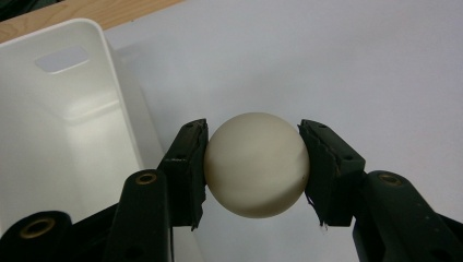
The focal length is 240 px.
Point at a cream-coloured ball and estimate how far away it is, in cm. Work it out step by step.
Pixel: (256, 156)
Edges: (256, 112), (256, 217)
Size in the image = 217 - 112 = 105 px
True size ≈ 4.2 cm
Depth = focal length * true size / size in the image = 240 * 4.2 / 105 = 9.6 cm
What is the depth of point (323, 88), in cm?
26.3
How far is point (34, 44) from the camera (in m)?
0.18
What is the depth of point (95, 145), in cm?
24.7
